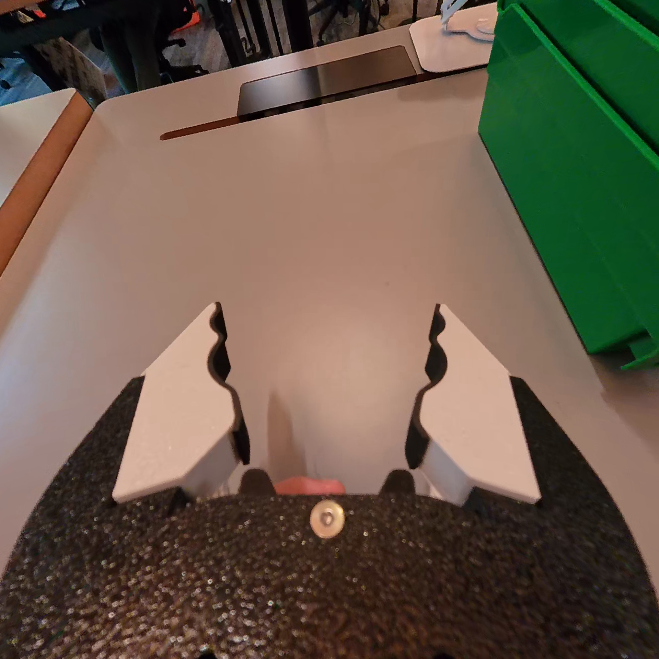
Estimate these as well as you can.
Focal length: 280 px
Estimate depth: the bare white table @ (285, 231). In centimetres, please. It's roughly 28.3 centimeters from the lens.
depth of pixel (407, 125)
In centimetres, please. The depth is 32.9 centimeters.
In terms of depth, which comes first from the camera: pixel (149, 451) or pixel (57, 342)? Pixel (149, 451) is in front.
